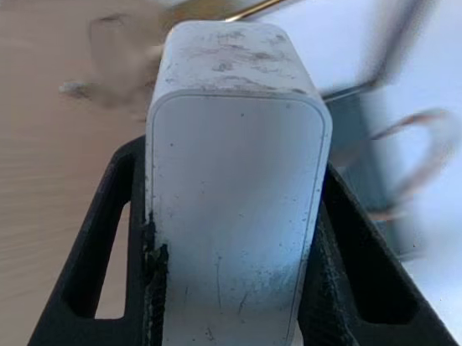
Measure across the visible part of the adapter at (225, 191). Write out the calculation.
Physical size ≈ 2.9 cm
Edge pixels: (145, 186), (320, 197)
Size in pixels = sqrt((320 - 145)^2 + (197 - 186)^2) = 175 px
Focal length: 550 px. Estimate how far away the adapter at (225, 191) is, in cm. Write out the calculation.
Depth = focal length * physical size / size in pixels = 550 * 2.9 / 175 = 9.1 cm
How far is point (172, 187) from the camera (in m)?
0.091
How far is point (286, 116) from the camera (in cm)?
8.5
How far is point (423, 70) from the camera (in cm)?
93.0
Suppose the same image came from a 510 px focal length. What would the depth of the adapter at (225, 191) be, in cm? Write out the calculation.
Depth = focal length * physical size / size in pixels = 510 * 2.9 / 175 = 8.5 cm
